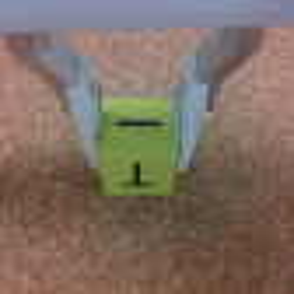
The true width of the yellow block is 3.5 centimeters.
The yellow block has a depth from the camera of 16.5 centimeters.
